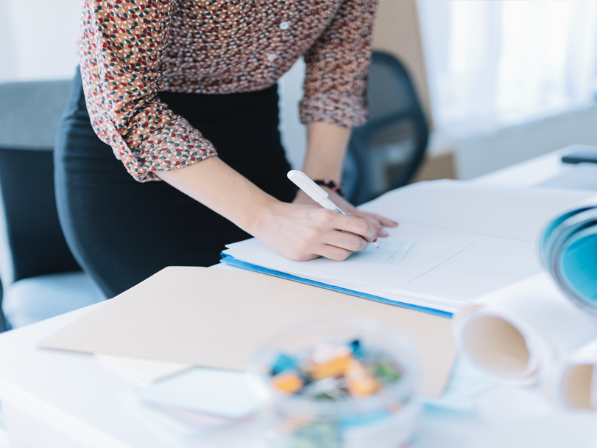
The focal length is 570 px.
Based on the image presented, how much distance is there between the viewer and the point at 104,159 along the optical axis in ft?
3.16

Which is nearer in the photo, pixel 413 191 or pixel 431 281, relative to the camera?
pixel 431 281

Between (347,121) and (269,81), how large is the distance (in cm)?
17

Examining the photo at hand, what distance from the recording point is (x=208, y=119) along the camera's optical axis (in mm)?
986

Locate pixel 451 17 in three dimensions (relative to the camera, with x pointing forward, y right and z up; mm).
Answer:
(2534, 690, 930)

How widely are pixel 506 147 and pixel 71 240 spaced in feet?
8.84

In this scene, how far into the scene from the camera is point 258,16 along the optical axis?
854 millimetres

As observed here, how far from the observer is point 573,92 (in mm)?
3467

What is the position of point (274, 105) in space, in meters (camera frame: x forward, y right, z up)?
(1.12, -0.05, 0.23)

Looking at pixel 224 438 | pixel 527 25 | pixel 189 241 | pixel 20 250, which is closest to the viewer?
pixel 224 438

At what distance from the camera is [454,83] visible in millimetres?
2675

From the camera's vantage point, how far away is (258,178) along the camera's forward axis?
109cm

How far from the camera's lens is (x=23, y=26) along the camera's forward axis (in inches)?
68.6

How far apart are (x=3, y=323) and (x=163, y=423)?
738 millimetres

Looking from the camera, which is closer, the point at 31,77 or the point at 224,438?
the point at 224,438

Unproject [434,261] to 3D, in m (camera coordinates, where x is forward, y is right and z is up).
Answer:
(0.66, 0.16, -0.04)

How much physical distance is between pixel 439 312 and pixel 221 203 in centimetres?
34

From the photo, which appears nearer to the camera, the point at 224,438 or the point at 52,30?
the point at 224,438

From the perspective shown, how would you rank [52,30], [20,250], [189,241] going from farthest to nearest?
1. [52,30]
2. [20,250]
3. [189,241]

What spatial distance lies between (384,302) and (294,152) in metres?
1.37

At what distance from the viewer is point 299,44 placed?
3.20ft

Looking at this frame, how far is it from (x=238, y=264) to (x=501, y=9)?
98.5 inches

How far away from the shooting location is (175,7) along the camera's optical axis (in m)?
0.77
